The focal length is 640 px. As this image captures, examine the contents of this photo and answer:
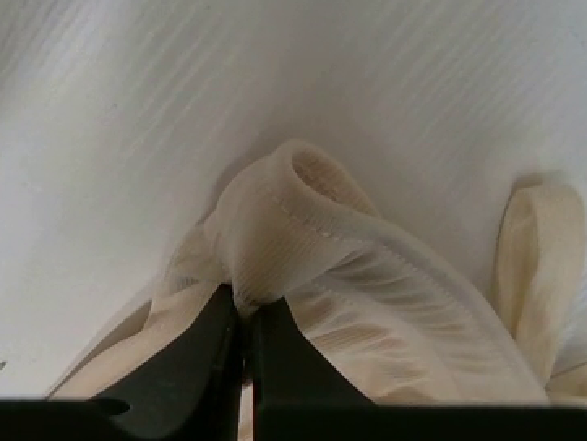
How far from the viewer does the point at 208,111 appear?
140 mm

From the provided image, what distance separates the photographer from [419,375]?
0.173m

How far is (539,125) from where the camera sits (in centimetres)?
15.4

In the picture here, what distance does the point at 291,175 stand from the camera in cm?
13.4

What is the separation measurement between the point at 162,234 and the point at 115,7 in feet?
0.190

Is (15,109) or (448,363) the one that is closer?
(15,109)

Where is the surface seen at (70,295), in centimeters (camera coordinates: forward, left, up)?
(16.8, 6.0, -2.0)

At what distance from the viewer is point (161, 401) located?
7.7 centimetres

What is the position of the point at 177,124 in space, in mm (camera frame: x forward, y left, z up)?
(141, 26, 22)

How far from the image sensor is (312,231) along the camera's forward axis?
135 mm

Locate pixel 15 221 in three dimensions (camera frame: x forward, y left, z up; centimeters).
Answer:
(15.1, 6.7, 0.0)

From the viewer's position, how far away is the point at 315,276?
14.6 cm

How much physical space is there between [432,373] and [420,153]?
0.061 m

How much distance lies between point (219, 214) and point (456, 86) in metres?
0.062

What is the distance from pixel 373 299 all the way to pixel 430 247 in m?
0.026

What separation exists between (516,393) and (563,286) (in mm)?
33

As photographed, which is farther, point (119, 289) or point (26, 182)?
point (119, 289)

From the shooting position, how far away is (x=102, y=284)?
167mm

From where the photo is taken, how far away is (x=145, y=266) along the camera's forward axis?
16.5 cm

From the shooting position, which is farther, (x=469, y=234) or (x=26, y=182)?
(x=469, y=234)

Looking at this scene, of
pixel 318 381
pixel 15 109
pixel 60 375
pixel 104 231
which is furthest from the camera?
pixel 60 375

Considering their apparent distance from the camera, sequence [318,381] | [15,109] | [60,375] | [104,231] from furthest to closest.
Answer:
[60,375], [104,231], [15,109], [318,381]
